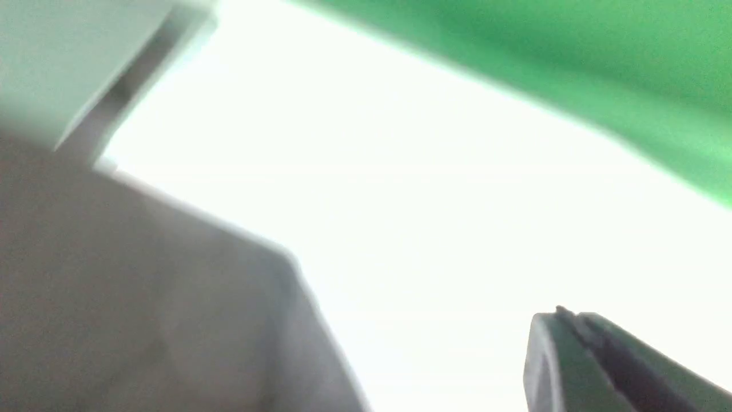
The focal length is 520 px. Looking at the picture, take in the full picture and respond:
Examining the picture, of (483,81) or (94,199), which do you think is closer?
(94,199)

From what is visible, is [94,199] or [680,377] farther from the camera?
[94,199]

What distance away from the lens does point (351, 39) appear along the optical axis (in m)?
0.236

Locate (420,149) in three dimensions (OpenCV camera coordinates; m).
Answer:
(0.018, -0.027, 0.213)

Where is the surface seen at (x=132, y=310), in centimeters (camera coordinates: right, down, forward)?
(-8.2, 3.2, 17.6)

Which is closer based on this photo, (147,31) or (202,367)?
(202,367)

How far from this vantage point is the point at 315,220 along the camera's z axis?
0.193 meters

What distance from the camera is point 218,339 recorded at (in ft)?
0.571

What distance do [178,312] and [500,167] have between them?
0.441ft

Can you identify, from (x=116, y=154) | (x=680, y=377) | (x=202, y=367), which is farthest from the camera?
(x=116, y=154)

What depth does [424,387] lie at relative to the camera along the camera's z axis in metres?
0.171

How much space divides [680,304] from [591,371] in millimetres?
133

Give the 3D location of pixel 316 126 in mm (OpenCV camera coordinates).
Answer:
(-25, -37, 213)

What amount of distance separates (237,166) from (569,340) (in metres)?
0.145

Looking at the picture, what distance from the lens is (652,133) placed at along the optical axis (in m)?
0.227

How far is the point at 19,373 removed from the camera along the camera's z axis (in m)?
0.163

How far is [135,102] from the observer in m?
0.212

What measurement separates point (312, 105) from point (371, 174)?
4.1cm

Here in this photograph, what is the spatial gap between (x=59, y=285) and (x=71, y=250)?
0.51 inches

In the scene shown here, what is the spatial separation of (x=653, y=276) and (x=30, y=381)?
219 millimetres

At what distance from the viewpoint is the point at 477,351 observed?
17.7cm

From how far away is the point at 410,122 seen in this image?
21.9cm

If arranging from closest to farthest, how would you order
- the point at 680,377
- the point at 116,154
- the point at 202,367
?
the point at 680,377, the point at 202,367, the point at 116,154
